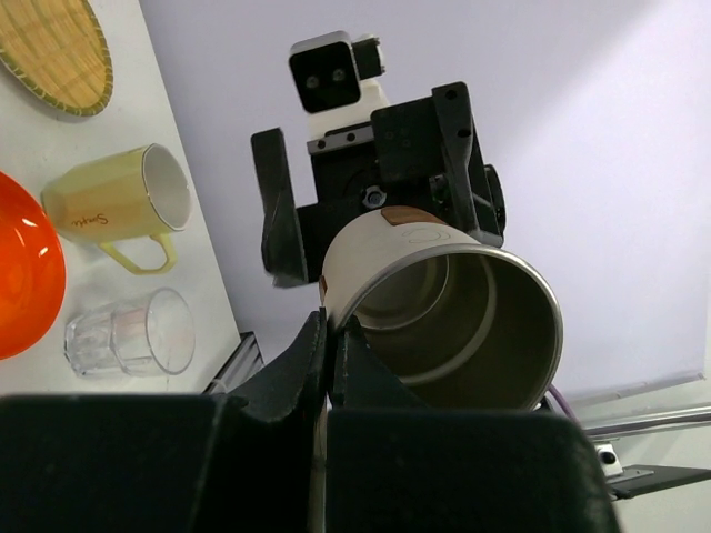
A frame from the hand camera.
The camera is separated from the surface at (578, 63) by 26.9 inches.
From the lens, the surface at (178, 230) is about 16.2 inches away.
Seen from the camera, the surface at (318, 305) lies at a depth of 32.1 inches.
Seen from the camera, the surface at (353, 295) lies at a depth of 5.0 inches.
For the surface at (257, 380) versus the surface at (237, 38), the deeper object is the surface at (237, 38).
